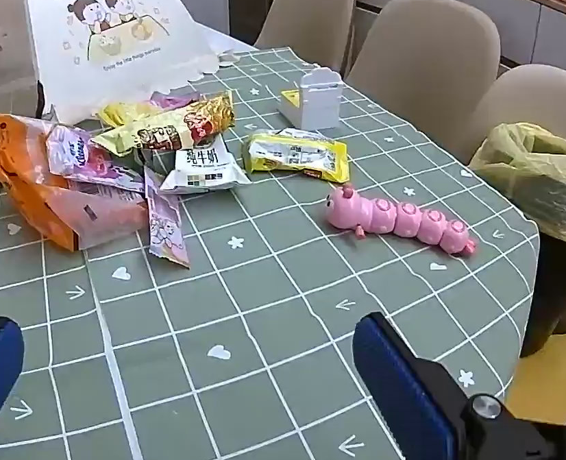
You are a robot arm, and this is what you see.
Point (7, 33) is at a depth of 42.1cm.
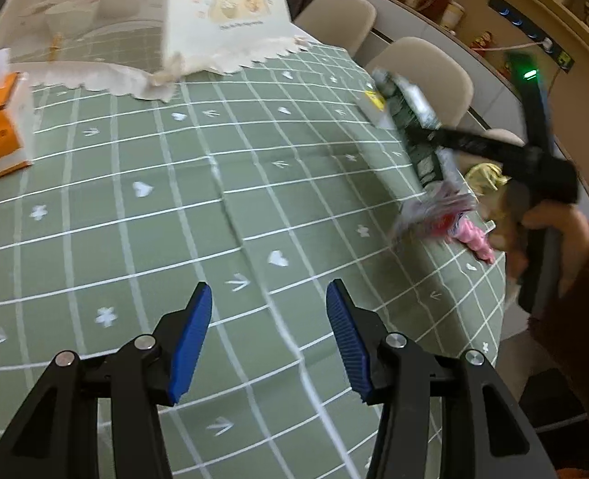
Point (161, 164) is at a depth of 22.4cm.
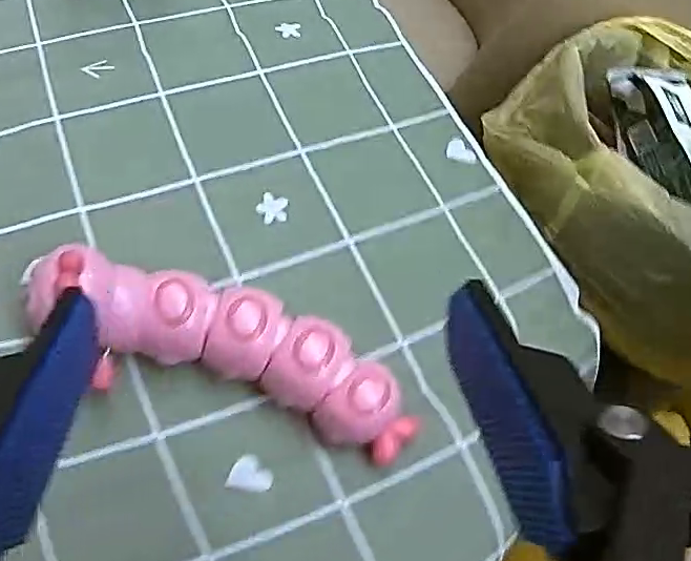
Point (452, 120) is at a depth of 30.9cm.
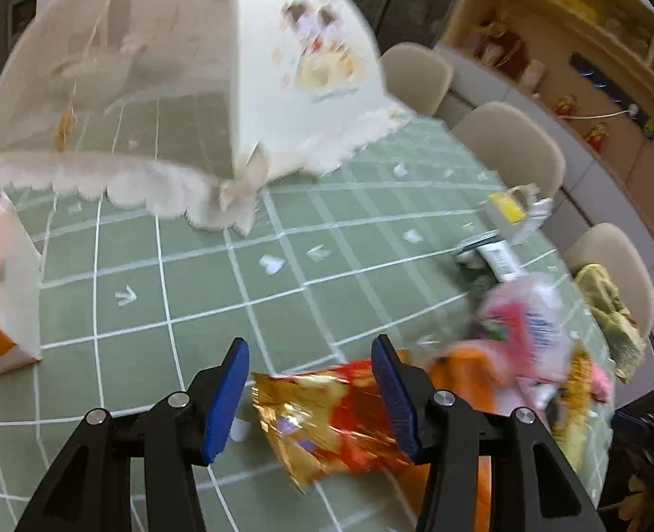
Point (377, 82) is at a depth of 38.3cm.
